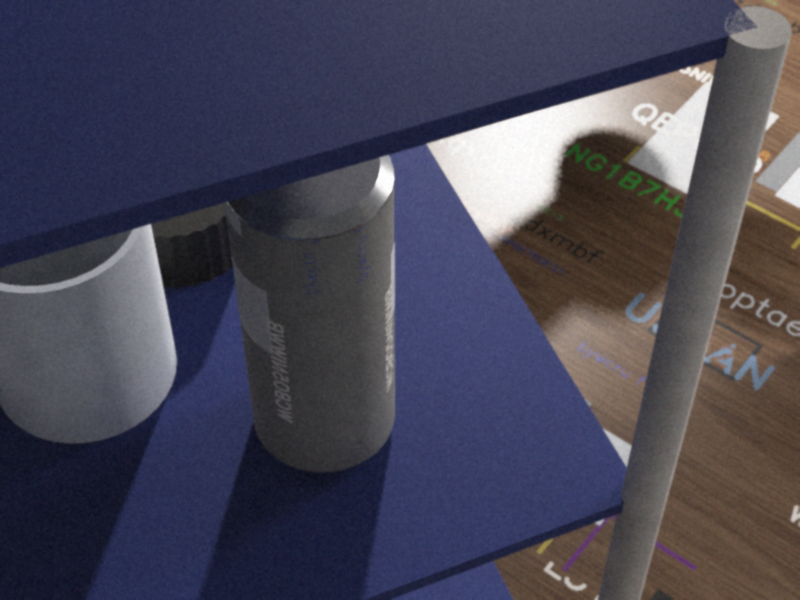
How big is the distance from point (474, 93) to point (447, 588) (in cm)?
44.2

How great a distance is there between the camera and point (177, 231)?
0.558m

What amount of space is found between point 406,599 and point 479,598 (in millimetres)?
37

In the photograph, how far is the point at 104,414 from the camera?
0.521 m

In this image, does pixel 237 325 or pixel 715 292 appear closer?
pixel 715 292

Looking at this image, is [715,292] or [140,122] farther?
[715,292]

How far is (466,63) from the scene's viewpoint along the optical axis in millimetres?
343

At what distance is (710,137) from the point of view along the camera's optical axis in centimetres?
37.4

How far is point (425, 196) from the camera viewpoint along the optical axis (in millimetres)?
613

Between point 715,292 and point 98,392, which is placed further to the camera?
point 98,392

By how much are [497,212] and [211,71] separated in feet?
1.910

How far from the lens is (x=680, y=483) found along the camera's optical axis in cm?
78.0

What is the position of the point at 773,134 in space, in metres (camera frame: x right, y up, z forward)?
(0.253, 0.112, 0.960)

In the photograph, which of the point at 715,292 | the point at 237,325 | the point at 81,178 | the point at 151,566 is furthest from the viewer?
the point at 237,325

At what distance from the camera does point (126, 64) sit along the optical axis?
1.124 ft

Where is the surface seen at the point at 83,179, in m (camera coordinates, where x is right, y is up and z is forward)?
(-0.071, 0.027, 0.317)

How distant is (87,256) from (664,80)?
1.829ft

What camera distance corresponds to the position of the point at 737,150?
0.373 meters

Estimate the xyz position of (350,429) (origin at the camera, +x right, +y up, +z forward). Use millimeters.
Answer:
(-17, -46, 500)

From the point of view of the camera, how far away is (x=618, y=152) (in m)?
0.949

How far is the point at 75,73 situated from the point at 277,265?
0.110 m

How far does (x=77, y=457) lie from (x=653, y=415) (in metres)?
0.212

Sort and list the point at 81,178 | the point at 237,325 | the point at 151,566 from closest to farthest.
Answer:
1. the point at 81,178
2. the point at 151,566
3. the point at 237,325
